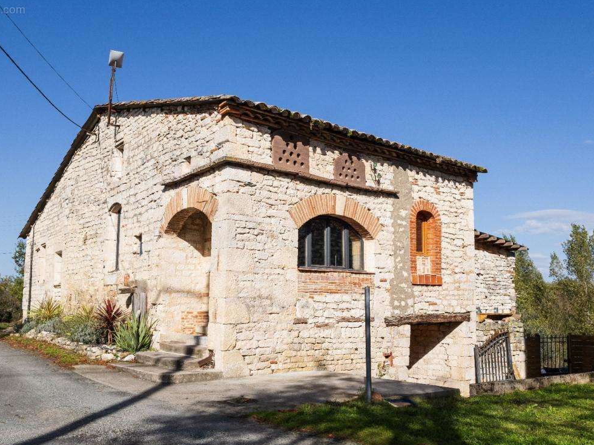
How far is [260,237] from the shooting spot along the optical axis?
29.1ft

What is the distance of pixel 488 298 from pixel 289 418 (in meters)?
9.83

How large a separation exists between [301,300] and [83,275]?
25.5 feet

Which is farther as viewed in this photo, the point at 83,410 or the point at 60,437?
the point at 83,410

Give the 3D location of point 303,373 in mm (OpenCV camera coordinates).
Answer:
(112, 2567, 8687)

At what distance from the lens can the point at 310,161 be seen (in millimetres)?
9851

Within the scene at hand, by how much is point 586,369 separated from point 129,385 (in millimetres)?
11166

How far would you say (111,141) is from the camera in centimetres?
1331

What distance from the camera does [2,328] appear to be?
23974 mm

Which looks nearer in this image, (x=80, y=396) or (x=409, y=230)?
(x=80, y=396)

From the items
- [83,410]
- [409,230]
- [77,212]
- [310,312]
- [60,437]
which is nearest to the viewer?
[60,437]

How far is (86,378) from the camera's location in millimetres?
7789

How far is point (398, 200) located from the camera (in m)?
11.4

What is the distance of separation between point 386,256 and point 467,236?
10.2 feet

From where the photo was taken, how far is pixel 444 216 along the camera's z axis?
12.4 metres

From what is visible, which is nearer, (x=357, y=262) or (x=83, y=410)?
(x=83, y=410)

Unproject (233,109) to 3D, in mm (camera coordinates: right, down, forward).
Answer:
(-1086, -1925, 8753)

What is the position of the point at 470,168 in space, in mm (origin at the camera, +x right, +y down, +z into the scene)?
(4335, -1341, 13010)

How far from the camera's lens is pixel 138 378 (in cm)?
790

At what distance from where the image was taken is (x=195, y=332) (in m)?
10.5

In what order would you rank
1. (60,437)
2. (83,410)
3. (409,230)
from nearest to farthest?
(60,437)
(83,410)
(409,230)

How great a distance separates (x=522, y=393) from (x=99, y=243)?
10.6 metres

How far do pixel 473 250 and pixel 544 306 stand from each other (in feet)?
74.6
